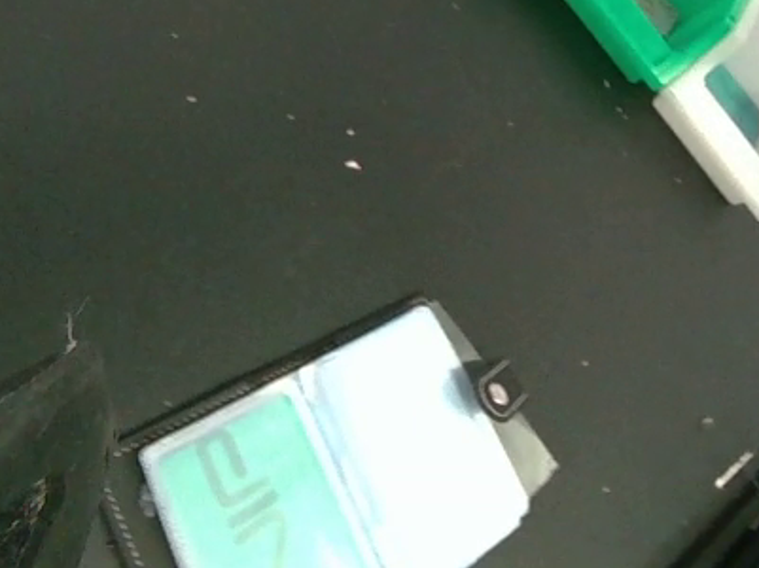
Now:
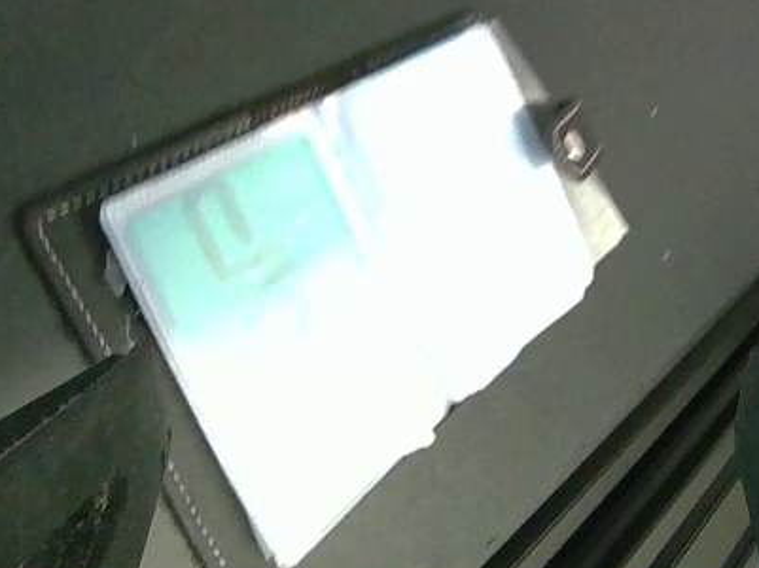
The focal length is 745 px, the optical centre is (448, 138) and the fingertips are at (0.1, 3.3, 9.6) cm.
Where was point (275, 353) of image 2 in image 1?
[261, 567]
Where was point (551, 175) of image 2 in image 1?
[484, 420]
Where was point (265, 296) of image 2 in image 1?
[255, 521]
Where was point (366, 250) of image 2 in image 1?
[333, 482]
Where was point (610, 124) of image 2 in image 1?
[542, 378]
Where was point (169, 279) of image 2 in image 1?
[185, 506]
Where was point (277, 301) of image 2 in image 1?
[264, 525]
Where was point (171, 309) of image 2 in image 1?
[185, 530]
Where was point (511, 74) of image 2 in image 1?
[449, 341]
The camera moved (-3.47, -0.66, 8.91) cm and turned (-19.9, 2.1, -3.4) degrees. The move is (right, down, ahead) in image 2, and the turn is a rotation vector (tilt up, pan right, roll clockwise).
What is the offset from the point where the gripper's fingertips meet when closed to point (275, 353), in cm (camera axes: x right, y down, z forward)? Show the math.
Match in image 1: (261, 567)
Lens distortion: small
With the camera's turn undone = (261, 567) rotated by (19.9, -2.1, 3.4) degrees = (240, 262)
Disparity in y = 262 − 353 = -91 px
Pixels from centre = 262 − 138 = 124 px
Depth = (focal length × move down − pixels from centre × move ahead) / disparity = (745 × (-0.66) − 124 × 8.91) / (-91) = (-491.7 − 1104.84) / (-91) = -1596.54 / (-91) = 17.5 cm
Right of the camera = (x − centre x) × depth / focal length = (275 − 448) × 17.5 / 745 = -4.1 cm
Down from the camera = (y − centre y) × depth / focal length = (353 − 138) × 17.5 / 745 = 5.1 cm
Offset = (right, down, depth) − fingertips = (-4.1, 5.1, 17.5) − (0.1, 3.3, 9.6) = (-4.2, 1.8, 7.9) cm
If I closed now, would that point be between the fingertips? no
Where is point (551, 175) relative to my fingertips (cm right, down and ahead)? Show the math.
Match in image 1: (484, 420)
Lens distortion: small
With the camera's turn undone = (484, 420) rotated by (19.9, -2.1, 3.4) degrees = (447, 150)
Disparity in x = 447 − 551 = -104 px
Pixels from centre = 447 − 448 = -1 px
Depth = (focal length × move right − pixels from centre × move ahead) / disparity = (745 × (-3.47) − (-1) × 8.91) / (-104) = (-2585.15 − (-8.91)) / (-104) = -2576.24 / (-104) = 24.8 cm
Right of the camera = (x − centre x) × depth / focal length = (551 − 448) × 24.8 / 745 = 3.4 cm
Down from the camera = (y − centre y) × depth / focal length = (175 − 138) × 24.8 / 745 = 1.2 cm
Offset = (right, down, depth) − fingertips = (3.4, 1.2, 24.8) − (0.1, 3.3, 9.6) = (3.3, -2.1, 15.2) cm
If I closed now, would that point be between the fingertips? no
